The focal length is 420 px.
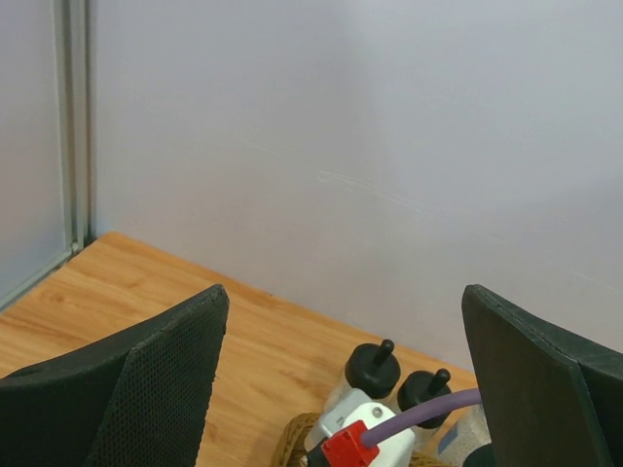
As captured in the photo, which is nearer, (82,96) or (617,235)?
(617,235)

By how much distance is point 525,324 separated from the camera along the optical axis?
10.0cm

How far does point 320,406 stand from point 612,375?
1.704 feet

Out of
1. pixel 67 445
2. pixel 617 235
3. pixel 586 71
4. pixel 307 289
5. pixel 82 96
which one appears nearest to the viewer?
pixel 67 445

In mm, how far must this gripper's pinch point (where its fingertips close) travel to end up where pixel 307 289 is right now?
515

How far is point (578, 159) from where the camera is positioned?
45.8cm

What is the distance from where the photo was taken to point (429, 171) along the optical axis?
0.513 metres

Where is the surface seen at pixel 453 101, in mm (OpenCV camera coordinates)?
(161, -150, 465)

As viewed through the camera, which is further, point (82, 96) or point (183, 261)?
point (183, 261)

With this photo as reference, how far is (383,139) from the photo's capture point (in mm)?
508

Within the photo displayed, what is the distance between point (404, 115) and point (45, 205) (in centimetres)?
49.7

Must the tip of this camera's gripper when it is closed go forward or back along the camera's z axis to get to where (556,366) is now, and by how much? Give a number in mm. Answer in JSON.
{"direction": "back", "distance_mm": 68}

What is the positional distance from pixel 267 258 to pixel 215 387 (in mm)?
200

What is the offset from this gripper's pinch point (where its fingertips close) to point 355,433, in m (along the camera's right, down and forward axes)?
(0.009, 0.079, 0.057)

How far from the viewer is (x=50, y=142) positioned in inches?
22.43

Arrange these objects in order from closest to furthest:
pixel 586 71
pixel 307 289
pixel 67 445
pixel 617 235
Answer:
pixel 67 445, pixel 586 71, pixel 617 235, pixel 307 289

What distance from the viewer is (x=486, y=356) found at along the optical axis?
0.397 ft

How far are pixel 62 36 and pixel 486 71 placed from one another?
19.20 inches

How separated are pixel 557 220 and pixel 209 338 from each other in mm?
505

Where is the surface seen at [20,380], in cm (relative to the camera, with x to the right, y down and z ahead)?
(-4.2, 2.2, 6.5)

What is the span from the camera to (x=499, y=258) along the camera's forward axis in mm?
547

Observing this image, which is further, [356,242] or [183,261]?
[183,261]

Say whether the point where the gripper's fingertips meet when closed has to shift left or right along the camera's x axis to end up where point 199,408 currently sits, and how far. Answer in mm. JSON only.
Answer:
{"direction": "left", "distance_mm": 44}

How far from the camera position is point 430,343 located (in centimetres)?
65.2

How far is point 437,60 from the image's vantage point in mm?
449

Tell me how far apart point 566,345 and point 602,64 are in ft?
1.483

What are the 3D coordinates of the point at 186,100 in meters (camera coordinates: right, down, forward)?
(-0.157, -0.168, 0.549)
